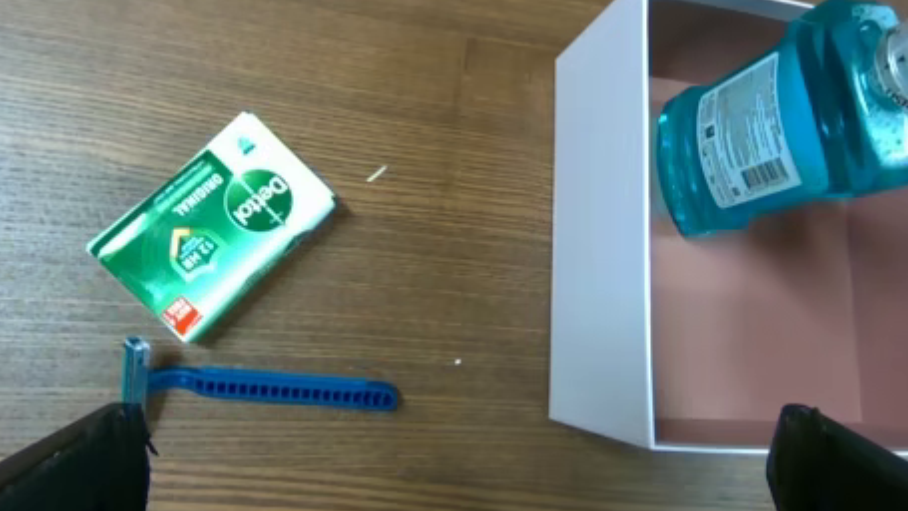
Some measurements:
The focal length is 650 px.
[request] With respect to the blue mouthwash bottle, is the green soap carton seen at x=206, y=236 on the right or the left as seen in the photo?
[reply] left
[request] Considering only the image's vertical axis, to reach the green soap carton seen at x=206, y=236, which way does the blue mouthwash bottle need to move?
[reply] down
